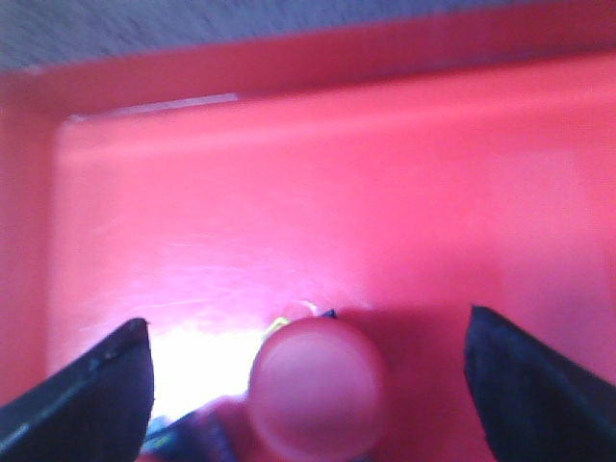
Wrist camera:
Query: What's the distance to the surface at x=421, y=21 from the camera position?
(A) 14.1 inches
(B) 6.9 inches
Result: (B)
Query: Distance between the surface at x=327, y=255 and the surface at x=421, y=21 please
(A) 14.5 inches
(B) 7.6 inches
(C) 27.8 inches
(D) 3.9 inches
Result: (D)
Query: Who is nearer to the camera, the surface at x=459, y=22 or the surface at x=327, y=255?
(A) the surface at x=327, y=255
(B) the surface at x=459, y=22
Result: (B)
Query: which of the surface at x=538, y=328 and the surface at x=115, y=349 does the camera see from farther away
(A) the surface at x=538, y=328
(B) the surface at x=115, y=349
Result: (A)
Query: Taking depth into account, what's the distance between the surface at x=115, y=349 and the surface at x=25, y=380?
(A) 12.7 inches
(B) 8.5 inches
(C) 3.8 inches
(D) 5.6 inches
Result: (D)
Query: What distance is the surface at x=25, y=380 from the camera at?
(A) 8.0 inches
(B) 12.1 inches
Result: (A)
Query: How far away does the surface at x=453, y=127 sit from the point where this was shot?
(A) 8.5 inches
(B) 4.0 inches
(C) 0.9 inches
(D) 1.9 inches
Result: (A)
